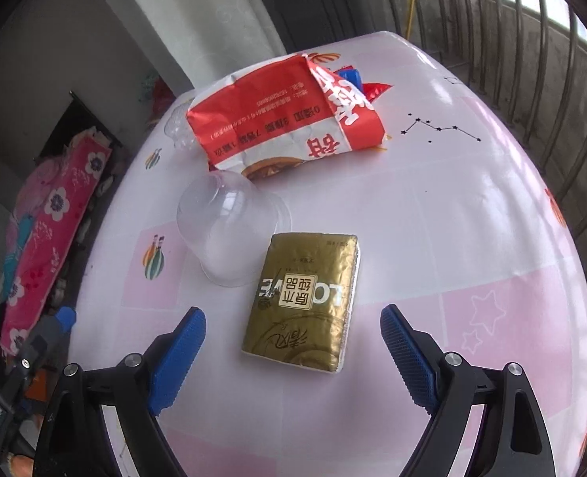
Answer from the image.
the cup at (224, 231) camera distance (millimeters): 149
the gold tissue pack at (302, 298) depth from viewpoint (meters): 0.121
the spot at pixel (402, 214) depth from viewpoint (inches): 6.1
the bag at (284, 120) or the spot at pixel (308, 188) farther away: spot at pixel (308, 188)
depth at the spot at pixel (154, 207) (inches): 10.8
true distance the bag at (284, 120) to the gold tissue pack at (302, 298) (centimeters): 12.4
